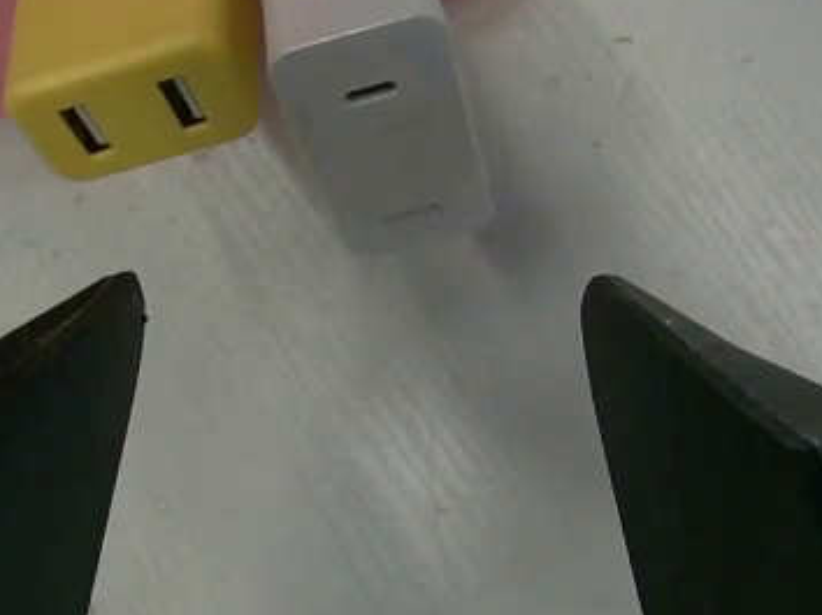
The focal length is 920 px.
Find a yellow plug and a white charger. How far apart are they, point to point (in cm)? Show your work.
Yellow plug: pixel (135, 45), depth ≈ 14.9 cm
White charger: pixel (363, 70), depth ≈ 13.7 cm
Gap in the image plane ≈ 3.8 cm
Depth gap = 14.9 − 13.7 = 1.2 cm
Straight-line distance = √(gap in the image plane² + depth gap²) = √(3.8² + 1.2²) = 4.0 cm
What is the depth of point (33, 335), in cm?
11.4
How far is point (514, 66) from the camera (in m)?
0.215
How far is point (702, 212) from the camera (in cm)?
20.4
